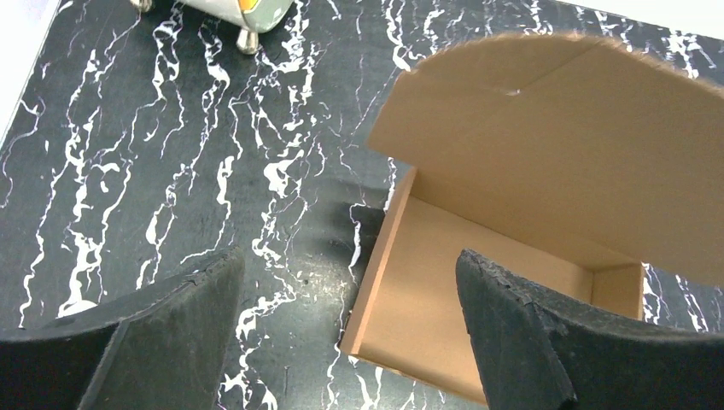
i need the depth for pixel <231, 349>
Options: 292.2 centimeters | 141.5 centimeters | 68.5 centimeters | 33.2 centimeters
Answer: 33.2 centimeters
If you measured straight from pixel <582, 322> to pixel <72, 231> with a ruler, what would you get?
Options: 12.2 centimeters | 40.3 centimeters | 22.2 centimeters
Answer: 40.3 centimeters
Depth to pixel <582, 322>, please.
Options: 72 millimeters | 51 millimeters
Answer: 72 millimeters
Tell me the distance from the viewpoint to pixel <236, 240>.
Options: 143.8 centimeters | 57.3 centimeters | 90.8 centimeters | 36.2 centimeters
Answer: 36.2 centimeters
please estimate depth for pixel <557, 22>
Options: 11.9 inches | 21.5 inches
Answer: 21.5 inches
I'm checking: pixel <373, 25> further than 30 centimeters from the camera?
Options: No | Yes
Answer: Yes
